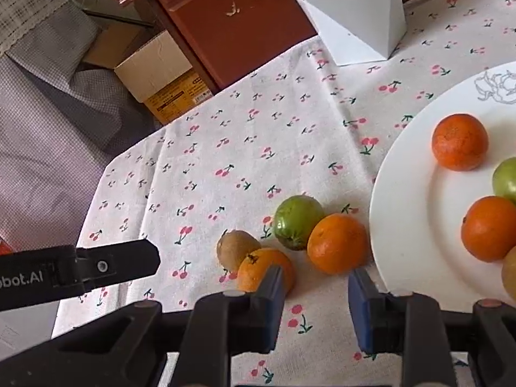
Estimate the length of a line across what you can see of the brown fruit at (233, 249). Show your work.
Physical size: about 2.6 cm
Endpoints: (219, 264), (249, 233)
Size in the image = sqrt((249 - 219)^2 + (264 - 233)^2) = 43 px
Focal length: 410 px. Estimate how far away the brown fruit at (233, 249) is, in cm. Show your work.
Distance = focal length * physical size / size in the image = 410 * 2.6 / 43 = 24.8 cm
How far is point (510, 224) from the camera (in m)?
0.157
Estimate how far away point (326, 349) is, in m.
0.187
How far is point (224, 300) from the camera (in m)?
0.092
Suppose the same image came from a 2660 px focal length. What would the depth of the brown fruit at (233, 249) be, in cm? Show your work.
Distance = focal length * physical size / size in the image = 2660 * 2.6 / 43 = 160.8 cm
